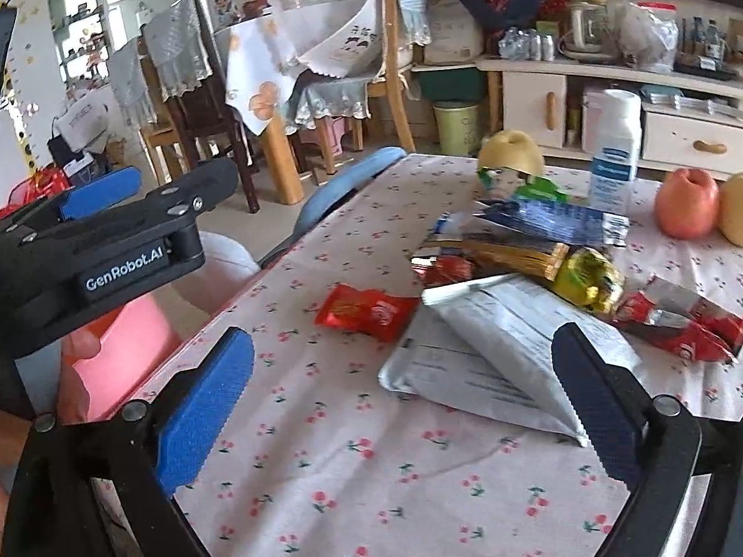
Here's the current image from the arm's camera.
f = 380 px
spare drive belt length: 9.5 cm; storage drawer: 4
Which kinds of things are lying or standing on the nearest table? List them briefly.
snack packets, a white bottle, fruit
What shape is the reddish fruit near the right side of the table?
It is roundish.
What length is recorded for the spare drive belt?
The spare drive belt's recorded length is 9.5 cm.
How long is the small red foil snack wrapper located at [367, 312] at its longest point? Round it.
Around 3 inches long.
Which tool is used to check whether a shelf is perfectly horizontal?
a spirit level
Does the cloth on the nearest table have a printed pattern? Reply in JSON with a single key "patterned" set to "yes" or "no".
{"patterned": "yes"}
